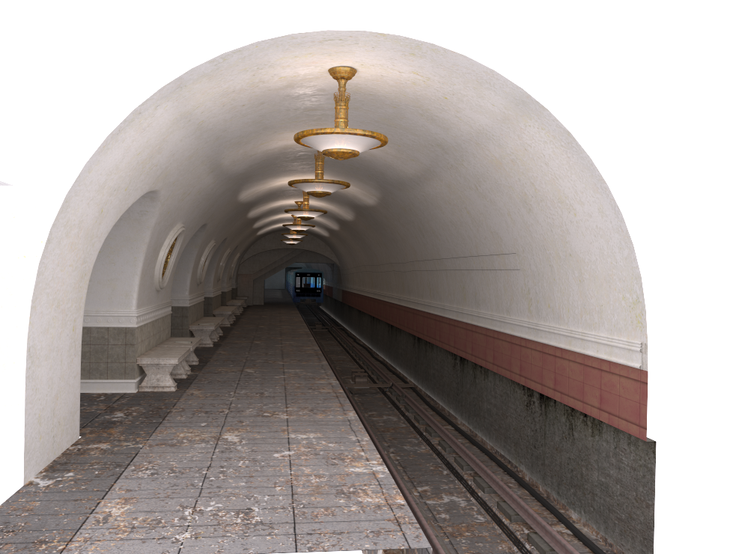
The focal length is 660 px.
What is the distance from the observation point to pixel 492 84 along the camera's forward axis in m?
6.42

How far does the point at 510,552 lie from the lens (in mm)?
7194

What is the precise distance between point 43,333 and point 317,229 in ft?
79.6

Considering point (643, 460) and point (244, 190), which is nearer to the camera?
point (643, 460)

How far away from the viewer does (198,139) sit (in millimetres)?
8061

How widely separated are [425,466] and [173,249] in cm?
582

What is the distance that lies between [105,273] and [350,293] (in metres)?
22.4

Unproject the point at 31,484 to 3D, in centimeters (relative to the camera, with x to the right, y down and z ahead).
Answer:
(-286, 175, 561)

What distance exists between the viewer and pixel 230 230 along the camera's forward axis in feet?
64.9

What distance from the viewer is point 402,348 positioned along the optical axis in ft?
62.6

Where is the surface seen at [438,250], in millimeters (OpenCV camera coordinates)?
(1409, -544, 13588)

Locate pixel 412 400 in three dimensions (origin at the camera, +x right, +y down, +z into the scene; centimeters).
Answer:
(91, 259, 1398)

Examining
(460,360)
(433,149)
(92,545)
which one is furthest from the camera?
(460,360)

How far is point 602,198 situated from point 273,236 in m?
28.9

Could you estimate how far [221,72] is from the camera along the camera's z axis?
6.23 m

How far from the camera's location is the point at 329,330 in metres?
33.3

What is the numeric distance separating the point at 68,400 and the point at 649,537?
5918mm

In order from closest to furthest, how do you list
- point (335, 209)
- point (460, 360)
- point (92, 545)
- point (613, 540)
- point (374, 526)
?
point (92, 545), point (374, 526), point (613, 540), point (460, 360), point (335, 209)

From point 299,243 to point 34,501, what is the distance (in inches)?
1168

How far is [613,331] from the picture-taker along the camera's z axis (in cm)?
697

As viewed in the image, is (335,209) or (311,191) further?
(335,209)

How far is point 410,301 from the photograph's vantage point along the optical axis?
17377 mm

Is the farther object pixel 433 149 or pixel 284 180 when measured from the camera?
pixel 284 180
